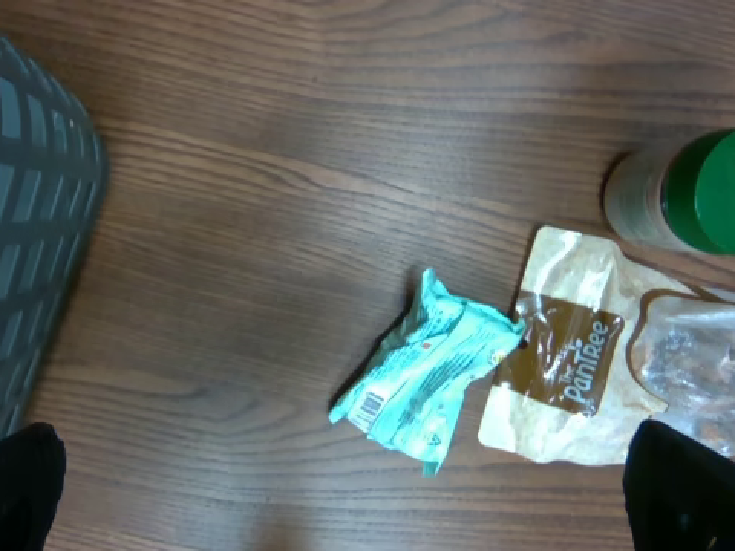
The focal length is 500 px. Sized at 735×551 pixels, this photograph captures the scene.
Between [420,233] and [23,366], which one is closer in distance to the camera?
[23,366]

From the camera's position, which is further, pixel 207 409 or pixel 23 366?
pixel 207 409

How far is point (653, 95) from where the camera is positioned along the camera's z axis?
0.34 m

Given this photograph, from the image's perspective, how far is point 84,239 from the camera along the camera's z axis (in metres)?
0.30

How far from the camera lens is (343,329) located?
338 mm

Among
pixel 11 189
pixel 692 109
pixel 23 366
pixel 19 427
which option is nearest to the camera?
pixel 11 189

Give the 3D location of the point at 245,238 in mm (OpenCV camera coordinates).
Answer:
(-81, -25, 325)

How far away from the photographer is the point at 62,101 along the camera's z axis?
0.23 meters

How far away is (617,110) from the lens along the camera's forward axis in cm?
33.7

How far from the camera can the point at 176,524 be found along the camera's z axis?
0.34 m

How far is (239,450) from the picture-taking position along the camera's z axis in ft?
1.12

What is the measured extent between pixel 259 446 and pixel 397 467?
3.87 inches

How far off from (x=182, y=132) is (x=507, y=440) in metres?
0.30

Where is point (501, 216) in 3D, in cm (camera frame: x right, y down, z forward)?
(8.8, -3.9, 33.8)

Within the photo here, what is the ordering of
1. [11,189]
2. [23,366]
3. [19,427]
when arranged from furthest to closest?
[19,427] > [23,366] > [11,189]

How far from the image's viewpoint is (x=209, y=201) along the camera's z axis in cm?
32.0

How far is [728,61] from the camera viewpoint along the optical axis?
0.34 meters

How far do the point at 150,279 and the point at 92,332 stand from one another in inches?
2.18

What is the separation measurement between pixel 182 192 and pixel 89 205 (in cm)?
6.1

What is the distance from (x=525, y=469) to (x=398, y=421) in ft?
0.35

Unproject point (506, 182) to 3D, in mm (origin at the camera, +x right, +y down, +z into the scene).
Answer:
(90, -61, 336)

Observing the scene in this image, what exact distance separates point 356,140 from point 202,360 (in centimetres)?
18.0
